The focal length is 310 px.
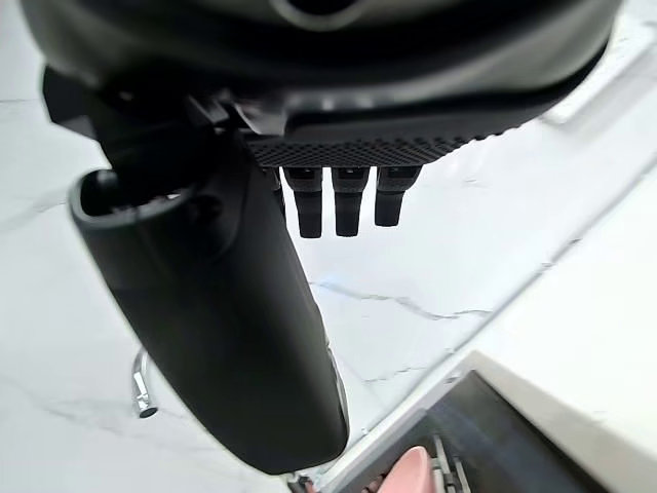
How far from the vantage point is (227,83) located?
4.5 centimetres

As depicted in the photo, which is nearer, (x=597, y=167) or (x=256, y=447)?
(x=256, y=447)

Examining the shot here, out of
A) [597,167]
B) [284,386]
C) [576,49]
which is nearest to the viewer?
[576,49]

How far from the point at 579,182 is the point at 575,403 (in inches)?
17.83

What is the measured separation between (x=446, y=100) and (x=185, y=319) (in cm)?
5.6

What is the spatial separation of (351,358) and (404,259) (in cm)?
20.6

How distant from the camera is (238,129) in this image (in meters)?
0.05

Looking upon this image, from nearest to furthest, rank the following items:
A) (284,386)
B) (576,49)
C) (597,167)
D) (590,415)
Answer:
(576,49)
(284,386)
(590,415)
(597,167)

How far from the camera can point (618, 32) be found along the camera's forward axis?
0.52 m

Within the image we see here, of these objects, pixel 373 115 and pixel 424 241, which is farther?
pixel 424 241

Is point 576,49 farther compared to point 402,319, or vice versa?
point 402,319

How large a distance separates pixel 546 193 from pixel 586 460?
476mm

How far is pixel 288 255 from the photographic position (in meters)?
0.06

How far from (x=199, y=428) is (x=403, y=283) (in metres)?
0.44

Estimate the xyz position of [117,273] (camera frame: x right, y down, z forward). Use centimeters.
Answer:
(-3.3, 0.3, 4.7)

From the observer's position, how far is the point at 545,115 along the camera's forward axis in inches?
21.23

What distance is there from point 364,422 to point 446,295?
0.867 ft

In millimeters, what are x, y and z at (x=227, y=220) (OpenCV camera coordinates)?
(-17, -5, 49)

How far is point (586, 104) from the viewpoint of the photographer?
527mm

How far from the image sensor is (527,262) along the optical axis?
52.4cm

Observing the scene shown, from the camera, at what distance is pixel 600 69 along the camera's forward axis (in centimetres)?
52.3

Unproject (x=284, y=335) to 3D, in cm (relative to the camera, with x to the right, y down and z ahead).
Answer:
(-1.0, 1.6, 6.1)

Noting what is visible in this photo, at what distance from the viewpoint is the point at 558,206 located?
525 millimetres
